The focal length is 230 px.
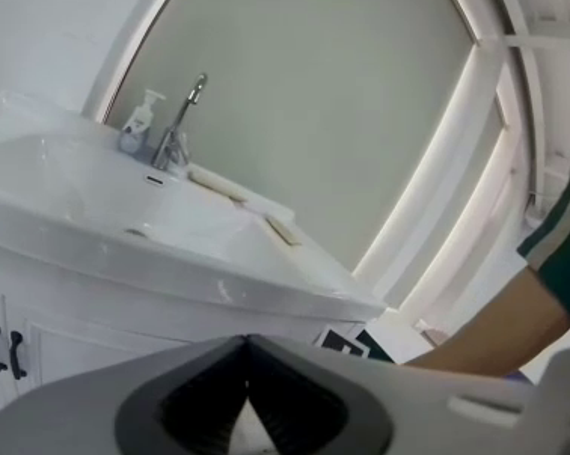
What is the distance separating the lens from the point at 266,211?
0.782 m

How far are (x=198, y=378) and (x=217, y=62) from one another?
2.851 ft

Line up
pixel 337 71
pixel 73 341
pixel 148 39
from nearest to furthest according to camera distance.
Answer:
pixel 73 341 < pixel 148 39 < pixel 337 71

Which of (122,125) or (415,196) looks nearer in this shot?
(122,125)

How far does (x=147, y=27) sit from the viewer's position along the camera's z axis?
498mm

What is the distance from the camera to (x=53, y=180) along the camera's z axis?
33.2 centimetres

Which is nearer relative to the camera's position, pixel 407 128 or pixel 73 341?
pixel 73 341

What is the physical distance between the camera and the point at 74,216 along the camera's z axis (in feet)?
1.135

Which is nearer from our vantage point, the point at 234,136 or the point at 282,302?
the point at 282,302

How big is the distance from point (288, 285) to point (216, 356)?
229mm

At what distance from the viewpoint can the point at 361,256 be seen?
4.784 feet

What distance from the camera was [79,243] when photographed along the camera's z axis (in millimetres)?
147

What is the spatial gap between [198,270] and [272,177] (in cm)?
75.2

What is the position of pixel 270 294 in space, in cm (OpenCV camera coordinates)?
(-1.7, 8.8, 29.0)

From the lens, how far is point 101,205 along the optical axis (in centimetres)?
41.8

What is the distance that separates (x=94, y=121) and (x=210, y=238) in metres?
0.456

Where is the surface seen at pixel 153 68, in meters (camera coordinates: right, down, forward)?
(-0.401, -0.523, 0.562)

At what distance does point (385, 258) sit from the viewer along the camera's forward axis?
140.9 cm

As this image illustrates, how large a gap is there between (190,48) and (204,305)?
31.06 inches

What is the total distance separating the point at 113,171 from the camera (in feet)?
1.402

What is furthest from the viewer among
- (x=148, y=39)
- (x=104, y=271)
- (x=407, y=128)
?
(x=407, y=128)

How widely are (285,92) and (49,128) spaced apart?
780 mm

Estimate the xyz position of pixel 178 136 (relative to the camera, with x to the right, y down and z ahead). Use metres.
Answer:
(-0.265, -0.238, 0.515)
